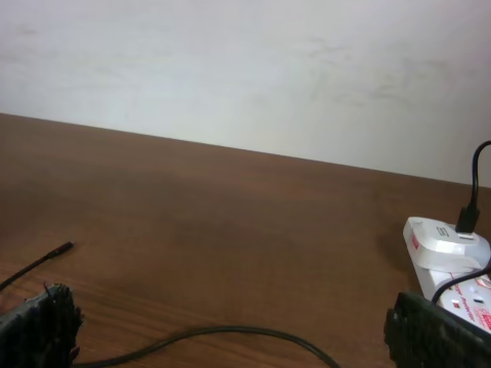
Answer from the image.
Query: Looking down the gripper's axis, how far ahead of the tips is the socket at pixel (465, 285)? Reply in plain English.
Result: The socket at pixel (465, 285): 7.0 inches.
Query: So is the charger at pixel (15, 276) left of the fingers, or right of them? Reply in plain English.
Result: I'd say left.
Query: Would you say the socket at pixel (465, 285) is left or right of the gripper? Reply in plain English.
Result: Right, judging by the image.
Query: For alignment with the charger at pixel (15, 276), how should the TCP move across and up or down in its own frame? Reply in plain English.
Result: Move 8.5 inches to the left and 5.7 inches down.
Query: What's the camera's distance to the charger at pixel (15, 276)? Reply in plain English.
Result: I'd estimate 12.6 inches.
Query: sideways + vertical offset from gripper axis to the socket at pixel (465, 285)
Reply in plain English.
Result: The in-plane displacement from the gripper axis to the socket at pixel (465, 285) amounts to 8.7 inches to the right and 5.9 inches down.
